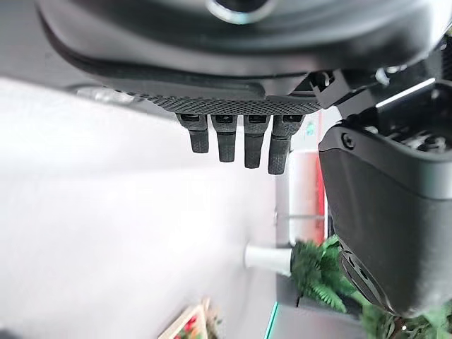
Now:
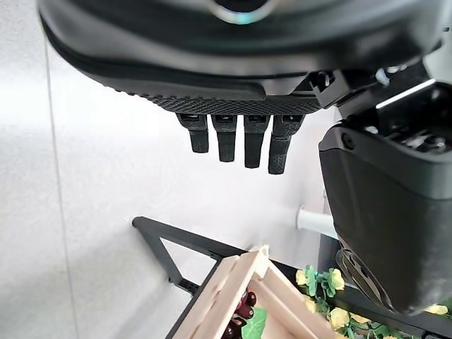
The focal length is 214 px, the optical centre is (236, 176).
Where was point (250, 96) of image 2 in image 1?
on the gripper
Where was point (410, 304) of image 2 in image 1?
on the gripper
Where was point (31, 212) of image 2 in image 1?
out of view
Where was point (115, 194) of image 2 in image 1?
out of view
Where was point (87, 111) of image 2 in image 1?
out of view
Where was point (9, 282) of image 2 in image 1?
out of view
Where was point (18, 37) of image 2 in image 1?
out of view
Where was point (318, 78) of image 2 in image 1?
on the gripper
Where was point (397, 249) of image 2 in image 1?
on the gripper
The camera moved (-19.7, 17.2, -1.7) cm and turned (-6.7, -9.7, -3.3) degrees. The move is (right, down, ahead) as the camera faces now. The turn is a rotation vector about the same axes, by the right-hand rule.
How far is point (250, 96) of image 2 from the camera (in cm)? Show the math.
Same point in image 1: it moves with the camera, so can't triangulate
Depth ≈ 6.3 cm
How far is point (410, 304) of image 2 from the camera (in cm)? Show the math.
Same point in image 1: it moves with the camera, so can't triangulate
Depth ≈ 8.0 cm
